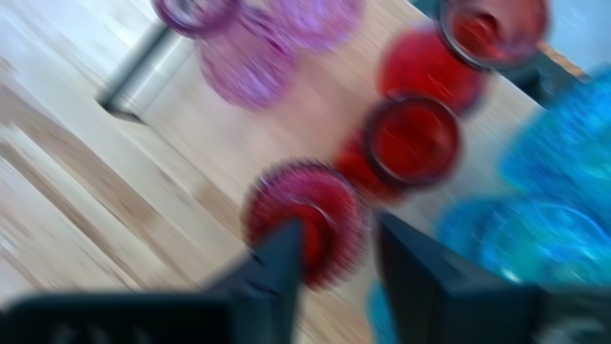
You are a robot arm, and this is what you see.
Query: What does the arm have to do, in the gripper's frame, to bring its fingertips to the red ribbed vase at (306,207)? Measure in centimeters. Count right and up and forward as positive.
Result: [-1.3, +0.6, +0.2]
